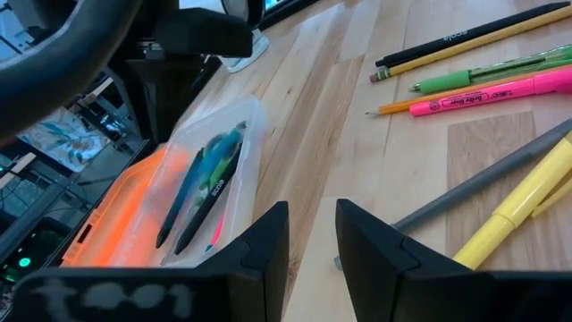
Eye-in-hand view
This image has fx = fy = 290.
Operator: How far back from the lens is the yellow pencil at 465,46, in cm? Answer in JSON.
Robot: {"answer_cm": 24.1}
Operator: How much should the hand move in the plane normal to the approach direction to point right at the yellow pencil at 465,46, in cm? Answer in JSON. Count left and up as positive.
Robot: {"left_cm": -13.8, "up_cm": 6.5}
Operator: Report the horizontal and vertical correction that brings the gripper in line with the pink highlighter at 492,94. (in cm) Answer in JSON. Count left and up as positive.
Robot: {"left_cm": -12.4, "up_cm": 3.4}
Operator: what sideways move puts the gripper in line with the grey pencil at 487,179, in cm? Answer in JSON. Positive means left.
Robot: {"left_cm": -10.0}
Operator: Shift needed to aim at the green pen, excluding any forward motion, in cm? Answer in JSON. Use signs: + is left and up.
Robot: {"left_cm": -13.5, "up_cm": 4.6}
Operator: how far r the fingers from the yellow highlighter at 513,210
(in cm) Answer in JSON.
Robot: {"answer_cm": 10.0}
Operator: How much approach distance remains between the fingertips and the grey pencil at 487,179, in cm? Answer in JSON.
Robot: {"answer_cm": 4.9}
